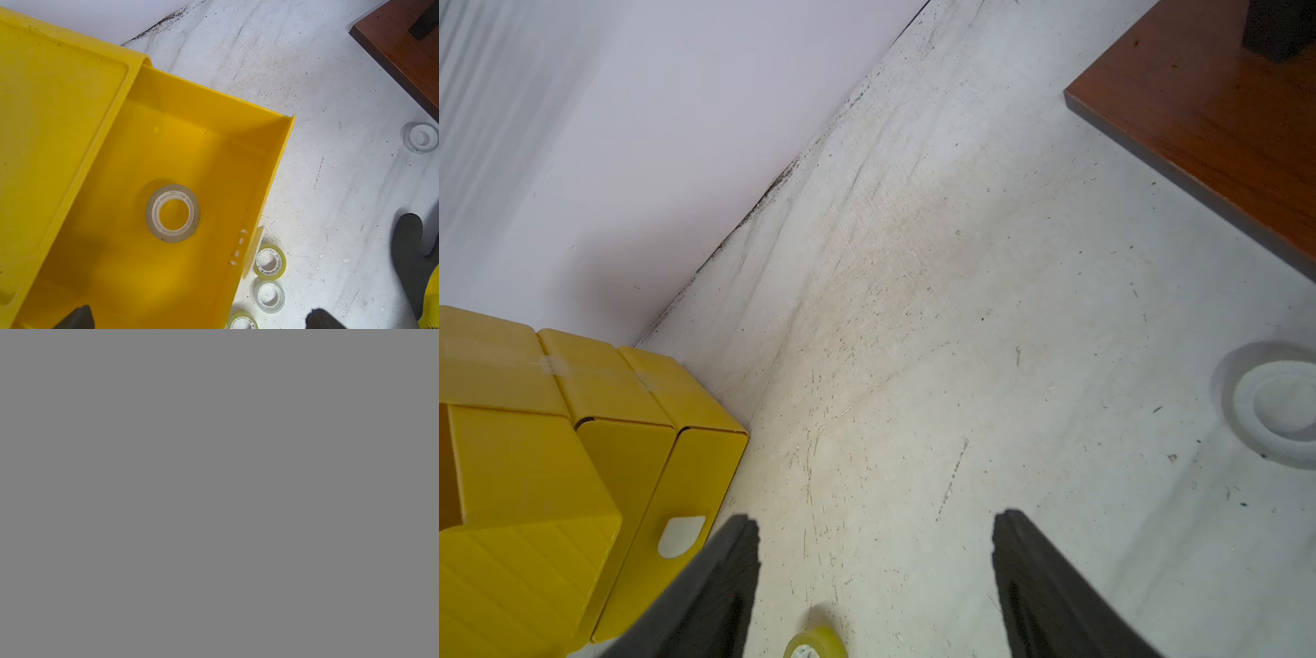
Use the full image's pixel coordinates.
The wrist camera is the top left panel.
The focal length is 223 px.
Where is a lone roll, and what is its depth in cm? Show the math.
Position in the image: (420, 136)
Endpoints: (420, 154), (421, 122)
Size in the image = sqrt((421 - 420)**2 + (154 - 122)**2) = 32 px
Actual size ~ 5.2 cm
Depth = focal length * actual size / size in the image = 223 * 5.2 / 32 = 36.2 cm
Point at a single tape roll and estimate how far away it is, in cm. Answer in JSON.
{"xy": [173, 214], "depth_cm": 19.8}
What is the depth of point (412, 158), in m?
0.355
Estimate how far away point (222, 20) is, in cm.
43.3
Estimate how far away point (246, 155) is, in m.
0.214
